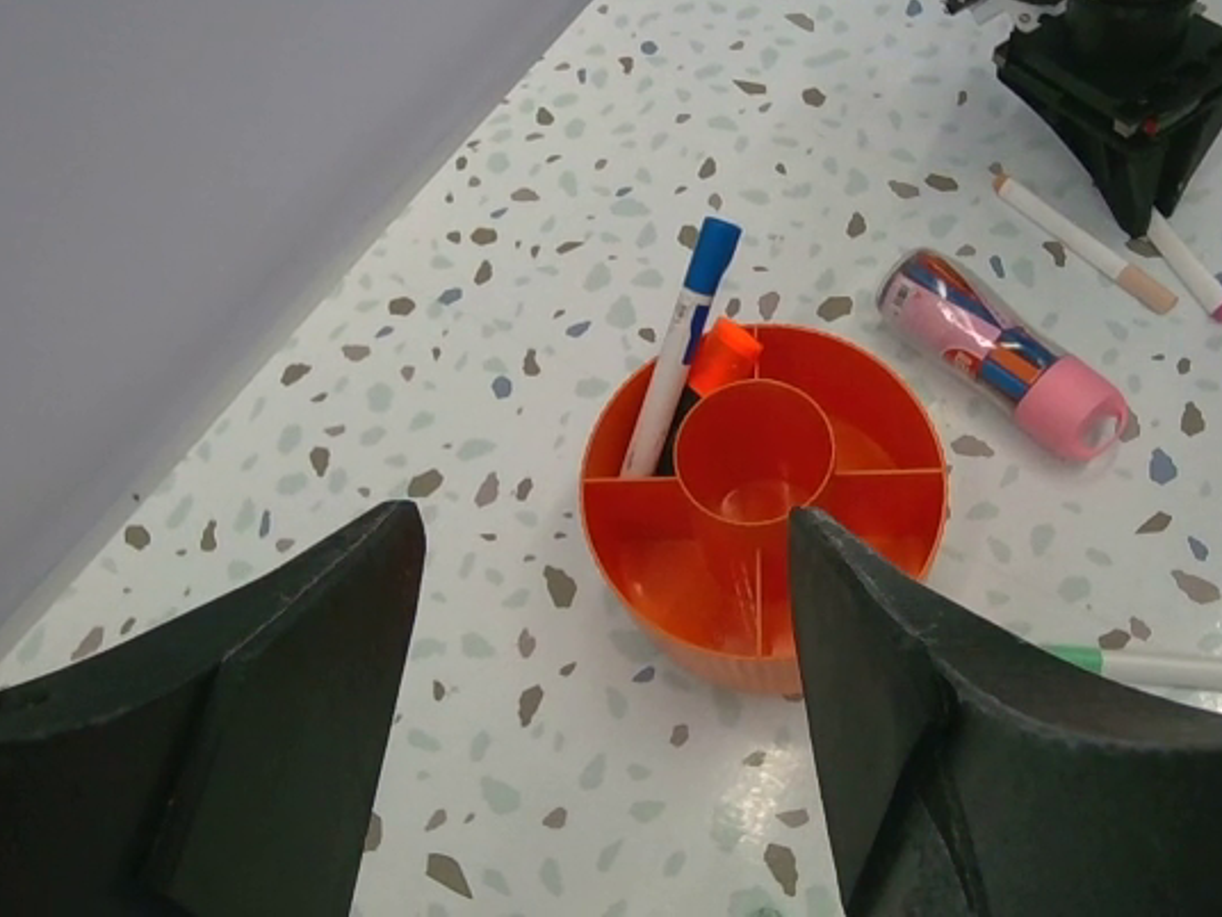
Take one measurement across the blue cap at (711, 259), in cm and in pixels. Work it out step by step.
True size ≈ 3.0 cm
Edge pixels: (700, 292), (724, 222)
Apparent size = sqrt((724 - 700)^2 + (292 - 222)^2) = 74 px
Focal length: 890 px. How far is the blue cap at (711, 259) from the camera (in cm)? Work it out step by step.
Distance from the camera = focal length * true size / apparent size = 890 * 3.0 / 74 = 36.1 cm
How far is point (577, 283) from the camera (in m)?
0.550
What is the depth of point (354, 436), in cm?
52.0
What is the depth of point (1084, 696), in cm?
7.3
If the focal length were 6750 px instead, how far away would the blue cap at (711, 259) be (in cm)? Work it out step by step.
Distance from the camera = focal length * true size / apparent size = 6750 * 3.0 / 74 = 273.6 cm
